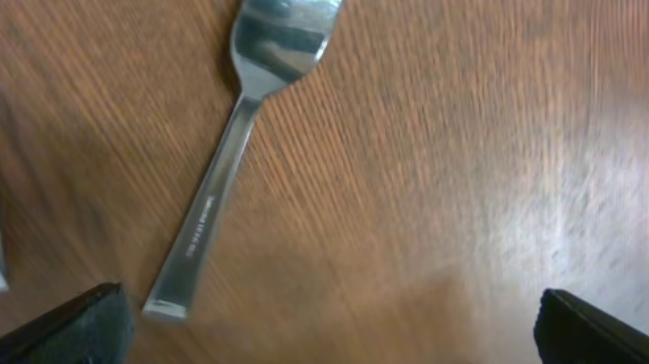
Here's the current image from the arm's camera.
The thin metal utensil at (290, 4) sits 8.5 cm from the gripper's fingertips.
